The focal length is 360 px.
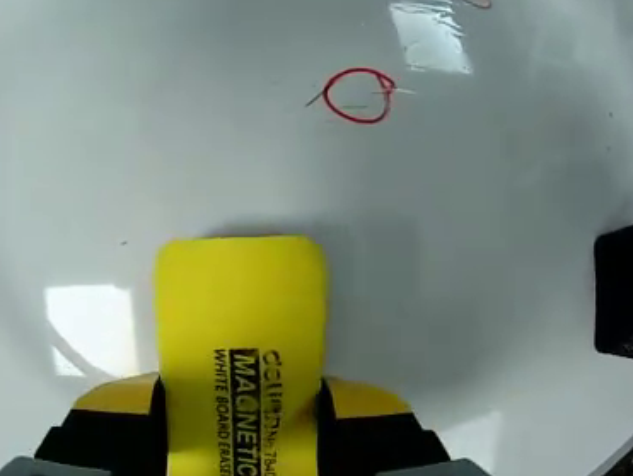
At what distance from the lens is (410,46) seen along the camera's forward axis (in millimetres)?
151

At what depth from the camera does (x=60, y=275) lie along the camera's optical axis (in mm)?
114

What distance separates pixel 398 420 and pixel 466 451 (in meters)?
0.104

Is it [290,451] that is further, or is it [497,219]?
[497,219]

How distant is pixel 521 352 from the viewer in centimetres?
15.3

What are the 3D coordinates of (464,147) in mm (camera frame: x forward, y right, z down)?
(152, 70, -40)

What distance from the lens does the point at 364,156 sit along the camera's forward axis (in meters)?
0.142

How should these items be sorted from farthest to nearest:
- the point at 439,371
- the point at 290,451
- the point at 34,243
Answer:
the point at 439,371
the point at 34,243
the point at 290,451

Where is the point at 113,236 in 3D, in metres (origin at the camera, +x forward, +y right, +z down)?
(0.120, -0.076, 0.000)

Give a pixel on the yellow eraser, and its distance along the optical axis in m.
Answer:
(239, 319), 0.091 m

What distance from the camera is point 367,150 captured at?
142 mm

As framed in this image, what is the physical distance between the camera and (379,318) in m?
0.138

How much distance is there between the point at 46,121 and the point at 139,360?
109mm

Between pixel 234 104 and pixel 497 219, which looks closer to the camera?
pixel 234 104

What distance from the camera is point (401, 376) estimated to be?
0.455 feet

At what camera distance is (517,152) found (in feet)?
0.523

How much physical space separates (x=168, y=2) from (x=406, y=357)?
0.188m

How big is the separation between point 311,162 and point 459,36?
11.3 centimetres
